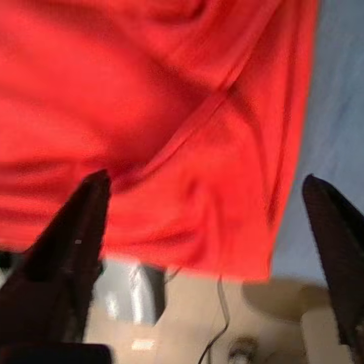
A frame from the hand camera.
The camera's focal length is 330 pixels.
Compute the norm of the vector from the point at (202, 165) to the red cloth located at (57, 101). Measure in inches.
2.7 in
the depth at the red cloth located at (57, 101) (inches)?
5.4 in
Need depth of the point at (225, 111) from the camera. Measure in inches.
5.1 in
